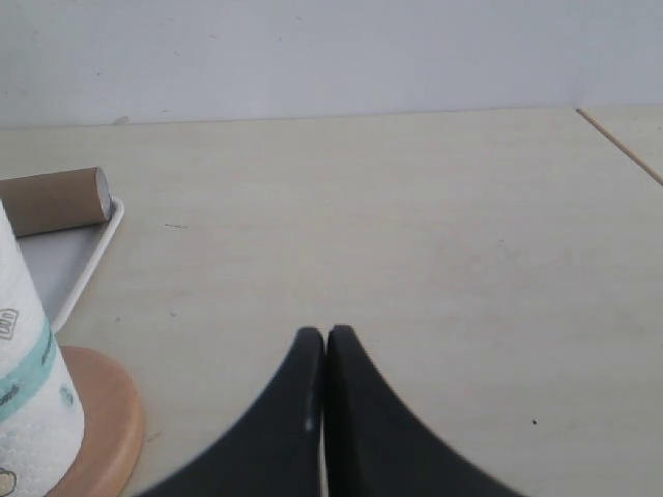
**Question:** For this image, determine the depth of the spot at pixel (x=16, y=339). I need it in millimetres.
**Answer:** approx. 198 mm

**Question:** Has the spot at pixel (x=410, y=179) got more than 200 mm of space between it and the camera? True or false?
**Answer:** true

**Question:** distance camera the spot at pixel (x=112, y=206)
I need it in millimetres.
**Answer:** approx. 481 mm

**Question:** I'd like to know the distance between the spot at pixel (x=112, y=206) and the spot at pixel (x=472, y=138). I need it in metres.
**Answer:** approx. 0.400 m

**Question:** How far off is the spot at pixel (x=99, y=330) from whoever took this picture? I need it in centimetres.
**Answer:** approx. 35.8 cm

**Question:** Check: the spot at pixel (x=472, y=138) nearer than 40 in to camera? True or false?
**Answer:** true

